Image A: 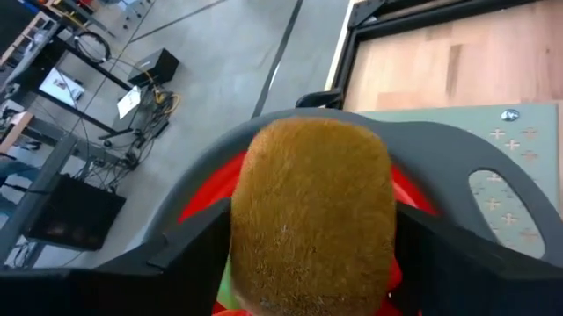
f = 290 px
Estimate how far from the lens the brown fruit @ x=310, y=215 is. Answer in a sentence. The camera is 0.086 meters from the brown fruit @ x=310, y=215.
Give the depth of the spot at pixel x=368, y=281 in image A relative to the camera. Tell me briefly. Maybe 0.082 meters.
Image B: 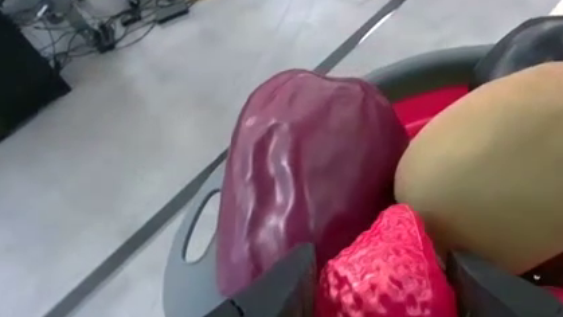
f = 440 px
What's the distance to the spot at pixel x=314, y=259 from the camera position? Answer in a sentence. It's about 0.095 meters away.
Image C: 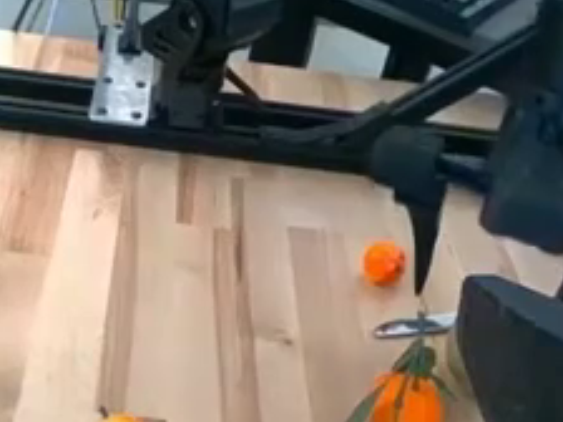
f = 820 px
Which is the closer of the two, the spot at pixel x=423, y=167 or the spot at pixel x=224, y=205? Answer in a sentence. The nearer one is the spot at pixel x=423, y=167.
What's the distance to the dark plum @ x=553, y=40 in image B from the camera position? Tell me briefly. 0.141 meters or so.
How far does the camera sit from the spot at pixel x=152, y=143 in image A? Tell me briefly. 2.621 meters, roughly.
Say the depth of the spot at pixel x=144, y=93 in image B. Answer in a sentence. I'd say 2.274 meters.
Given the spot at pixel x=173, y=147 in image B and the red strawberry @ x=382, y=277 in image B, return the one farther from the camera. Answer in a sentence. The spot at pixel x=173, y=147 in image B is deeper.
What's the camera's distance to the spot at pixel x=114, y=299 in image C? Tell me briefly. About 0.548 meters from the camera.
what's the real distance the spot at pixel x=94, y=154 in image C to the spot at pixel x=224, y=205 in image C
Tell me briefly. About 0.119 meters, straight-line.
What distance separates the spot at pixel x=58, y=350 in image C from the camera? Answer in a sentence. That's 0.502 meters.
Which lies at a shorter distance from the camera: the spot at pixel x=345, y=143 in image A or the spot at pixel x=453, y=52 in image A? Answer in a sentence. The spot at pixel x=345, y=143 in image A is closer.
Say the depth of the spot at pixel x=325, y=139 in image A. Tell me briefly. Around 0.091 meters.
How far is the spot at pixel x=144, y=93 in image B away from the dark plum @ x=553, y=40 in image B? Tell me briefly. About 2.279 meters, straight-line.
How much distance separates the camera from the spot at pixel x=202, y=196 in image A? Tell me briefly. Estimated at 0.207 meters.
